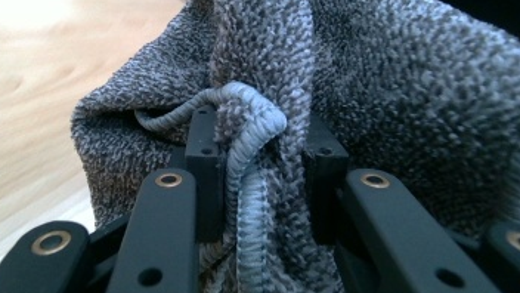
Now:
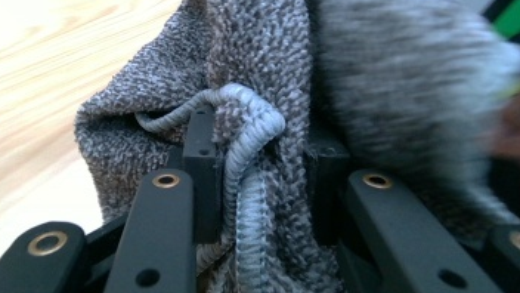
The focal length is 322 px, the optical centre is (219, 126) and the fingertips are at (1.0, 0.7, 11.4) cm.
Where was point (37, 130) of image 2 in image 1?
[39, 149]
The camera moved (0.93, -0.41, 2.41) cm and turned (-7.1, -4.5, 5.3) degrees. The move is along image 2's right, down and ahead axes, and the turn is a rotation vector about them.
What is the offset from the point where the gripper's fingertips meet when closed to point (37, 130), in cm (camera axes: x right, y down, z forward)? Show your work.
Same point in image 1: (39, 149)
Lens distortion: small
Corrected for the turn = (39, 149) rotated by (7.1, 4.5, -5.3) degrees = (72, 124)
Parallax in x = 72 - 37 = 35 px
Pixels from centre = 72 - 219 = -147 px
Depth = (focal length * move right - pixels from centre * move ahead) / parallax = (322 * 0.93 - (-147) * 2.41) / 35 = (299.46 - (-354.27)) / 35 = 653.73 / 35 = 18.7 cm
Right of the camera = (x - centre x) * depth / focal length = (37 - 219) * 18.7 / 322 = -10.6 cm
Down from the camera = (y - centre y) * depth / focal length = (130 - 126) * 18.7 / 322 = 0.2 cm
Offset = (right, down, depth) - fingertips = (-10.6, 0.2, 18.7) - (1.0, 0.7, 11.4) = (-11.6, -0.5, 7.3) cm
Between the fingers? no
